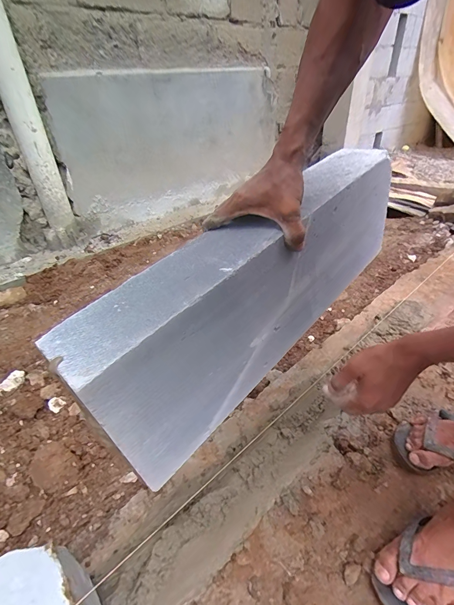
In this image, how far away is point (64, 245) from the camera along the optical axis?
1.39 m

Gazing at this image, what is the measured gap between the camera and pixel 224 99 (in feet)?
5.35

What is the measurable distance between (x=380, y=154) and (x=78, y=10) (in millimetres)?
1305

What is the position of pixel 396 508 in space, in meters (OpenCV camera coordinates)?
(0.298, 0.362, 0.553)

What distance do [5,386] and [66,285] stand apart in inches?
18.48

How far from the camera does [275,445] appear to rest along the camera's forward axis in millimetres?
608

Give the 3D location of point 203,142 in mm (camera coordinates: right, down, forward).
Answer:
(-126, -866, 1697)

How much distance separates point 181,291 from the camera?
1.049 ft

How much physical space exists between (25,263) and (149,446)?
1.26 metres

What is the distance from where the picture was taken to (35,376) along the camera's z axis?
2.872 ft

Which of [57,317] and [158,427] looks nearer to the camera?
[158,427]

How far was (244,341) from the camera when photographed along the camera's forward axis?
0.39 m

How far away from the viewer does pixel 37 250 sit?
1345 mm

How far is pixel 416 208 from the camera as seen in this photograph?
1805mm

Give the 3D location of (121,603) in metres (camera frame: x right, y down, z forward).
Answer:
(-0.146, 0.416, 0.434)

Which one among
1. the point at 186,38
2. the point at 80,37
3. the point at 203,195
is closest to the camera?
the point at 80,37

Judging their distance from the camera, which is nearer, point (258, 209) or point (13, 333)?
point (258, 209)

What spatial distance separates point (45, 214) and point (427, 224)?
5.882ft

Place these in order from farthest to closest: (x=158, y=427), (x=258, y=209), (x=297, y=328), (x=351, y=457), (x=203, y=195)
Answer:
(x=203, y=195)
(x=351, y=457)
(x=297, y=328)
(x=258, y=209)
(x=158, y=427)

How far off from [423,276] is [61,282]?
1341 mm

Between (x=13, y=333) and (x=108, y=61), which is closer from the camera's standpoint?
(x=13, y=333)

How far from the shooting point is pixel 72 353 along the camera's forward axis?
0.28 m

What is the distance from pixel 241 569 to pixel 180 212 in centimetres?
153.7
